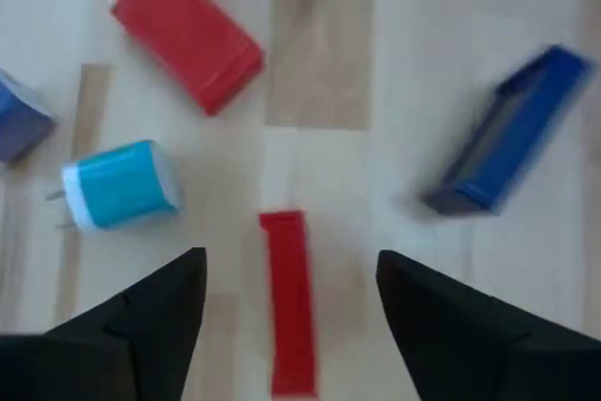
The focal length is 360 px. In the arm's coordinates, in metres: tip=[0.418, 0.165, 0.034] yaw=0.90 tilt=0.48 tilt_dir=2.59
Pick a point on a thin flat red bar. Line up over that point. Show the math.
Thin flat red bar: pixel (286, 295)
Where the gripper would land: (294, 262)
Error right in the picture ~ -0.003 m
Error up in the picture ~ -0.011 m
Picture right, in the arm's axes = (cos(yaw), sin(yaw)) = (cos(0.90), sin(0.90)) = (0.622, 0.783)
Picture up, in the arm's axes = (-sin(yaw), cos(yaw)) = (-0.783, 0.622)
Move = error right * picture right + error up * picture up = -0.003 * (0.622, 0.783) + (-0.011) * (-0.783, 0.622) = (0.007, -0.009) m
Target = tip + move = (0.418, 0.165) + (0.007, -0.009) = (0.425, 0.156) m
Length of the move = sqrt(0.007**2 + (-0.009)**2) = 0.011 m
Already lined up (within 0.02 m)? 0.011 < 0.02, so yes
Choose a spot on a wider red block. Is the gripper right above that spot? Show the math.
Wider red block: pixel (190, 50)
Where the gripper would land: (294, 262)
Error right in the picture ~ -0.040 m
Error up in the picture ~ 0.083 m
Picture right, in the arm's axes = (cos(yaw), sin(yaw)) = (cos(0.90), sin(0.90)) = (0.622, 0.783)
Picture up, in the arm's axes = (-sin(yaw), cos(yaw)) = (-0.783, 0.622)
Move = error right * picture right + error up * picture up = -0.040 * (0.622, 0.783) + 0.083 * (-0.783, 0.622) = (-0.090, 0.020) m
Target = tip + move = (0.418, 0.165) + (-0.090, 0.020) = (0.328, 0.185) m
Length of the move = sqrt((-0.090)**2 + 0.020**2) = 0.092 m
Lined up (within 0.02 m)? 0.092 >= 0.02, so no
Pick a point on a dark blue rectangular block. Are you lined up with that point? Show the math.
Dark blue rectangular block: pixel (510, 127)
Where the gripper would land: (294, 262)
Error right in the picture ~ 0.070 m
Error up in the picture ~ 0.043 m
Picture right, in the arm's axes = (cos(yaw), sin(yaw)) = (cos(0.90), sin(0.90)) = (0.622, 0.783)
Picture up, in the arm's axes = (-sin(yaw), cos(yaw)) = (-0.783, 0.622)
Move = error right * picture right + error up * picture up = 0.070 * (0.622, 0.783) + 0.043 * (-0.783, 0.622) = (0.010, 0.082) m
Target = tip + move = (0.418, 0.165) + (0.010, 0.082) = (0.428, 0.247) m
Length of the move = sqrt(0.010**2 + 0.082**2) = 0.083 m
Lined up (within 0.02 m)? 0.083 >= 0.02, so no
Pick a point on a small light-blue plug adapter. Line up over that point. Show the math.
Small light-blue plug adapter: pixel (115, 183)
Where the gripper would land: (294, 262)
Error right in the picture ~ -0.064 m
Error up in the picture ~ 0.027 m
Picture right, in the arm's axes = (cos(yaw), sin(yaw)) = (cos(0.90), sin(0.90)) = (0.622, 0.783)
Picture up, in the arm's axes = (-sin(yaw), cos(yaw)) = (-0.783, 0.622)
Move = error right * picture right + error up * picture up = -0.064 * (0.622, 0.783) + 0.027 * (-0.783, 0.622) = (-0.061, -0.033) m
Target = tip + move = (0.418, 0.165) + (-0.061, -0.033) = (0.357, 0.132) m
Length of the move = sqrt((-0.061)**2 + (-0.033)**2) = 0.069 m
Already lined up (within 0.02 m)? 0.069 >= 0.02, so no
